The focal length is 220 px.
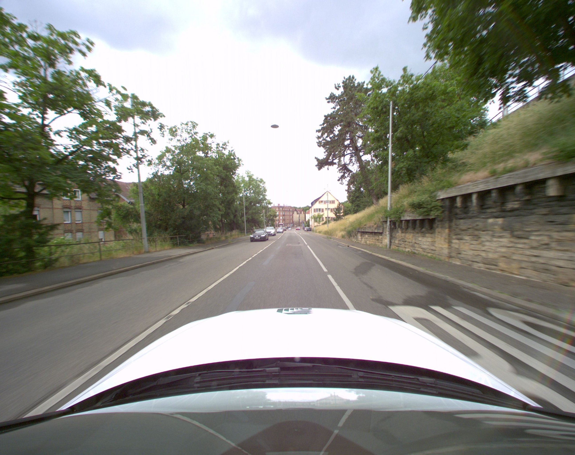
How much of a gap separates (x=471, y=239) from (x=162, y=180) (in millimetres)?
20500

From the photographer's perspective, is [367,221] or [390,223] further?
[367,221]

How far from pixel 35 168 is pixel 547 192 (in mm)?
15690

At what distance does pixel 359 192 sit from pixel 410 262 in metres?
62.0

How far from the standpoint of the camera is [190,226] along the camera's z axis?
18.5m

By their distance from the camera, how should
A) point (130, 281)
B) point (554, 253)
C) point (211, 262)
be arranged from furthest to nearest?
point (211, 262)
point (130, 281)
point (554, 253)

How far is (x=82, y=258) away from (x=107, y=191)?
316 cm

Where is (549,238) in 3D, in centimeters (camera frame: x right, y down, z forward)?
(601, 29, 501)

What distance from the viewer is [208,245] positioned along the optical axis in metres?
18.8

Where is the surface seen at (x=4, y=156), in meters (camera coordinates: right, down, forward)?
(-10.23, -2.46, 7.65)

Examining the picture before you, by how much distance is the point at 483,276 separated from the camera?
5825 millimetres

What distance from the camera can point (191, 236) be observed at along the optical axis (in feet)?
67.0

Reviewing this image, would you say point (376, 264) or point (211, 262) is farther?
point (211, 262)

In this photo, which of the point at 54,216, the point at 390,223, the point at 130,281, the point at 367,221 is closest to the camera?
the point at 130,281

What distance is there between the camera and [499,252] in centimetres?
620

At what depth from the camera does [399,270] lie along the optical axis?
7.49 m

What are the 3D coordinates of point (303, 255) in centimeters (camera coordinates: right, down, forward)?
(65, 153, 1147)

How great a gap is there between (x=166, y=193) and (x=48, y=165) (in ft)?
26.5

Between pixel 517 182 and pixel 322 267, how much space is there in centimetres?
588

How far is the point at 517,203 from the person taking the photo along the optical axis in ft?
18.9

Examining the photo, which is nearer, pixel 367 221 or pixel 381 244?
pixel 381 244

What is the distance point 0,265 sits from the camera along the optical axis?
6.98m

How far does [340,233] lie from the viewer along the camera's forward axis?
2659 cm
